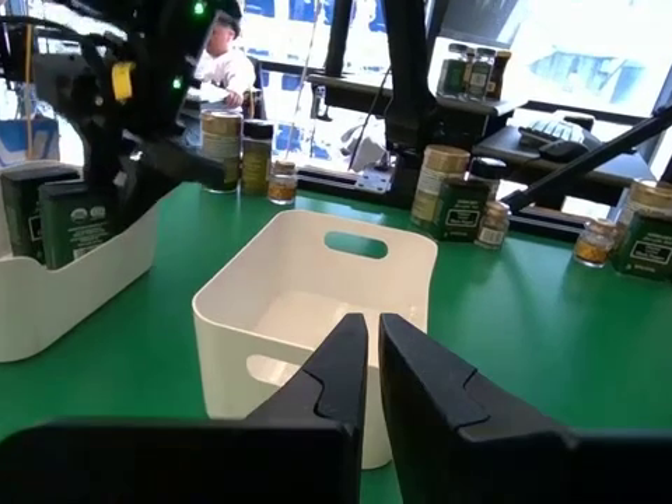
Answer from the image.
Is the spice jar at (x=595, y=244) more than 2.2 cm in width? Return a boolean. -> true
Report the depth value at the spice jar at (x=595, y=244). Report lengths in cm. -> Roughly 59.0 cm.
